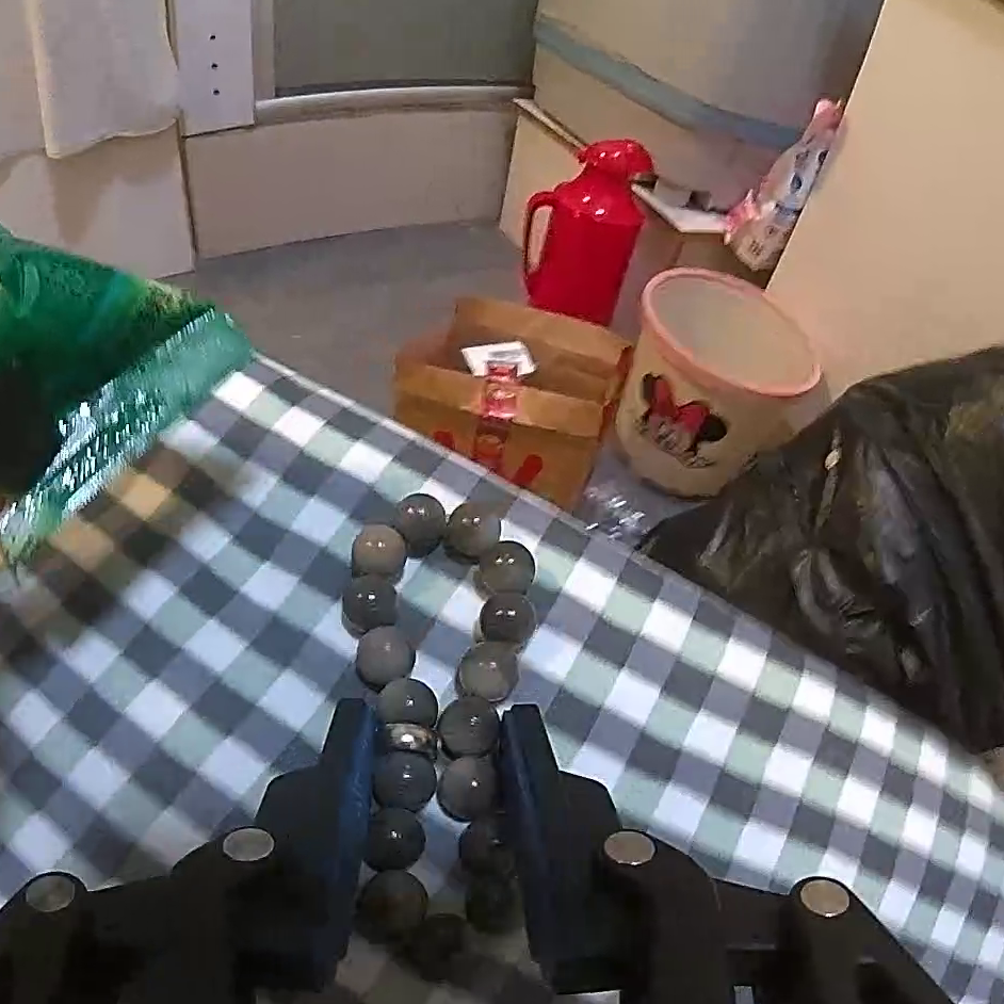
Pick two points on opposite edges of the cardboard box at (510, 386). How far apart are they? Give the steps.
Real span ~ 19.7 cm
Edges: (409, 342), (608, 428)
Span in pixels = sqrt((608 - 409)**2 + (428 - 342)**2) = 217 px
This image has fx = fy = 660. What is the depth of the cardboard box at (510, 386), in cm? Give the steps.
Distance = focal length * real span / span in pixels = 660 * 19.7 / 217 = 59.9 cm
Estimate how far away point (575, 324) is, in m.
0.613
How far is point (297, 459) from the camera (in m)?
0.156
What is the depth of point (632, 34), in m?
0.637
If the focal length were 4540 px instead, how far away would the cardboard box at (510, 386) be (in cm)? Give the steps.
Distance = focal length * real span / span in pixels = 4540 * 19.7 / 217 = 412.2 cm
